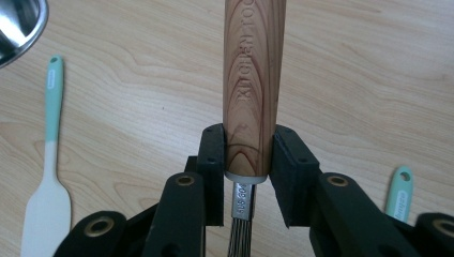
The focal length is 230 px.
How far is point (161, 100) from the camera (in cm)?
23.1
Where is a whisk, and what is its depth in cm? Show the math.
Pixel: (252, 80)
Edges: (224, 127), (274, 129)
Apparent size = sqrt((274 - 224)**2 + (129 - 127)**2) = 50 px
Physical size ~ 2.0 cm
Distance from the camera = focal length * physical size / apparent size = 230 * 2.0 / 50 = 9.2 cm
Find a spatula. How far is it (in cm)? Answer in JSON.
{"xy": [47, 161], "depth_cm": 21.2}
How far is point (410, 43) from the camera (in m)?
0.231
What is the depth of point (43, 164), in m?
0.216
